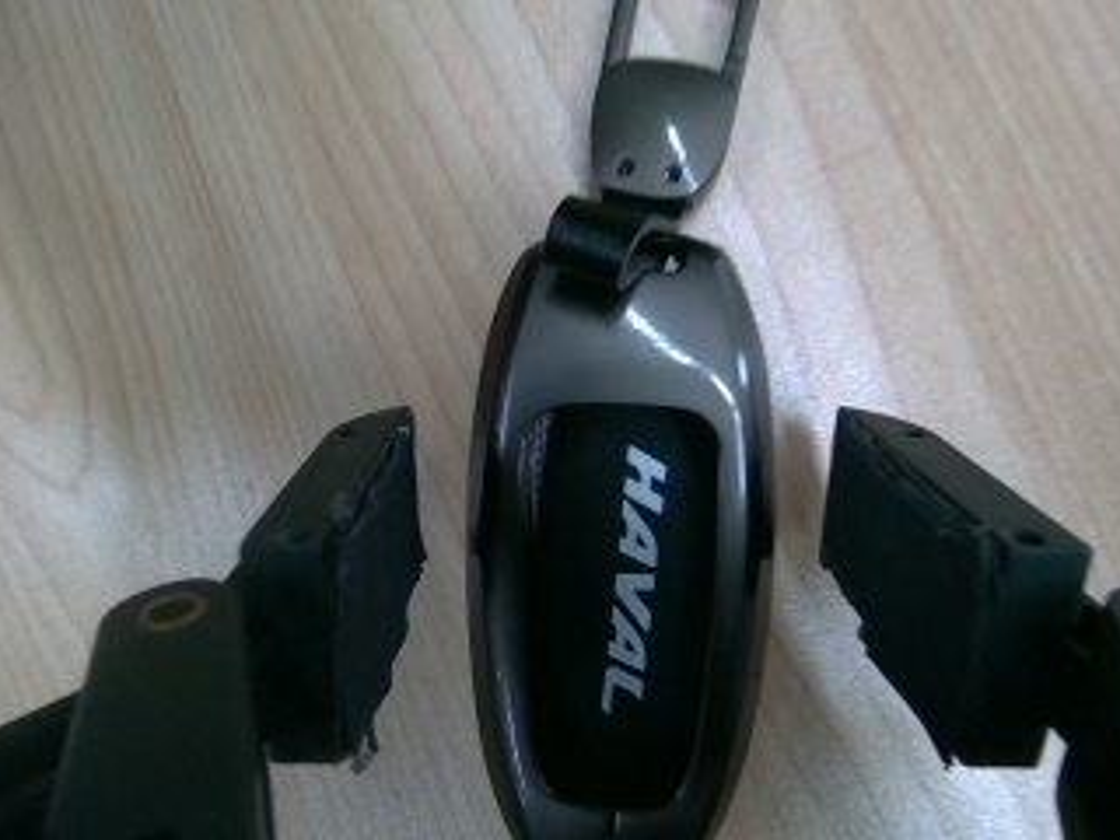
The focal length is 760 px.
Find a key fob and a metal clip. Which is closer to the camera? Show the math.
Key fob: pixel (617, 488), depth ≈ 8.5 cm
Metal clip: pixel (666, 99), depth ≈ 10.9 cm
Comparison: 8.5 < 10.9
Answer: key fob
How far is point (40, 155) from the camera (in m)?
0.125
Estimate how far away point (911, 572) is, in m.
0.077
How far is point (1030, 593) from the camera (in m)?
0.066
